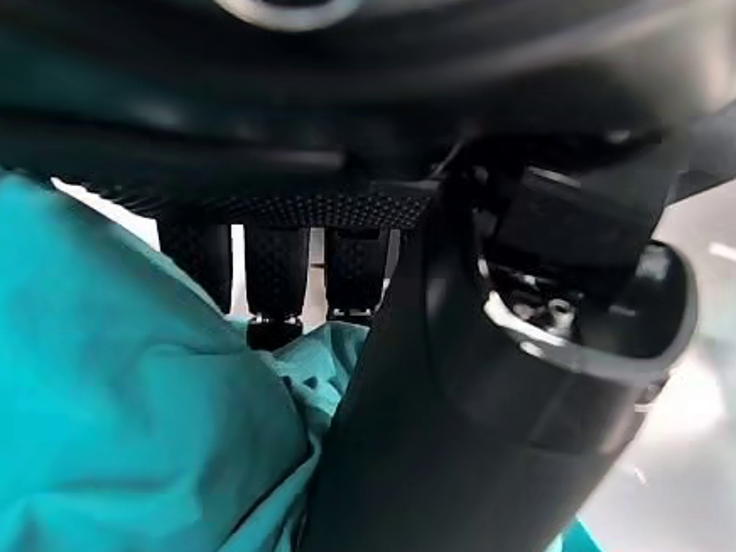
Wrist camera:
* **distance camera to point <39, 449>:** 91 mm
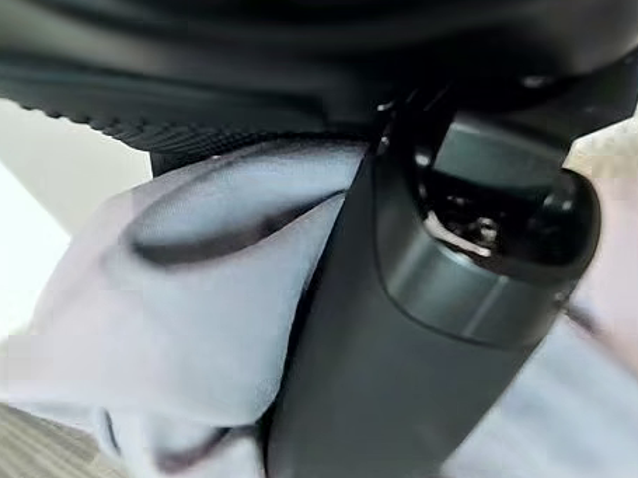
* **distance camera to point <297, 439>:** 88 mm
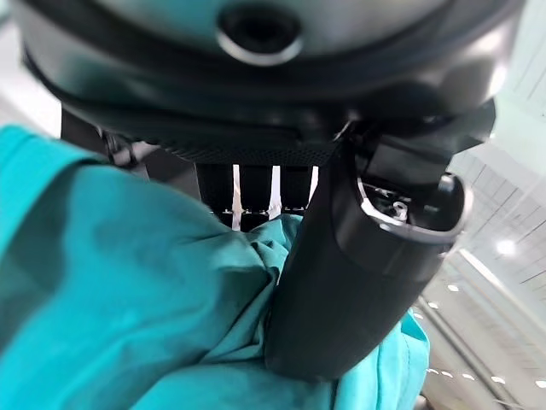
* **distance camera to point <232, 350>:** 93 mm
